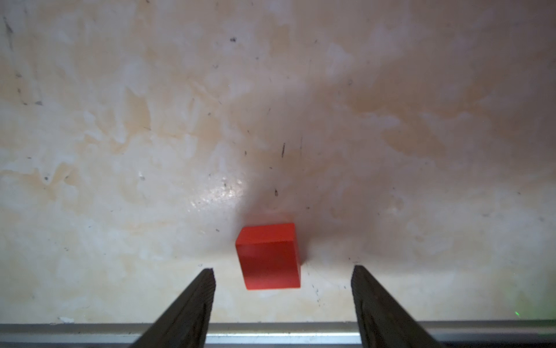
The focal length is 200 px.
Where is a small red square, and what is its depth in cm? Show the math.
Location: (265, 244)
Endpoints: (239, 260), (298, 255)
Apparent size = √((298 - 239)² + (260 - 255)²) = 59 px
True size ≈ 3.1 cm
Depth = focal length × true size / apparent size = 200 × 3.1 / 59 = 10.5 cm
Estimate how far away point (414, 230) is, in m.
0.10
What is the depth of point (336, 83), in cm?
8.4
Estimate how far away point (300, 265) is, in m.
0.12
